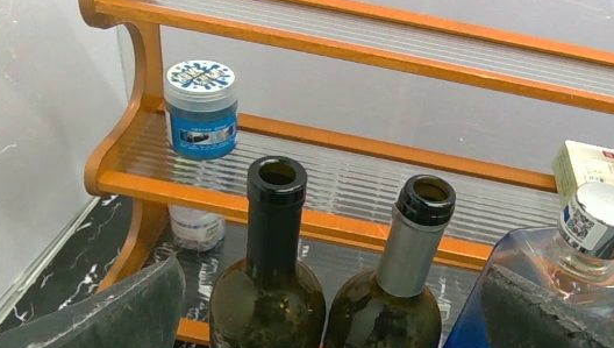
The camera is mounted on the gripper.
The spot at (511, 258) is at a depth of 25.4 cm.
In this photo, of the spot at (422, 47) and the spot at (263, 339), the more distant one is the spot at (422, 47).
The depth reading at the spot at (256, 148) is 50.1 cm.
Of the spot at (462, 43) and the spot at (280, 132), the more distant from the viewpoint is the spot at (280, 132).
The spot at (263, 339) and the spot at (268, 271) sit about 4.2 cm from each other.
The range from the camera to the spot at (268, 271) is 27.6 cm.
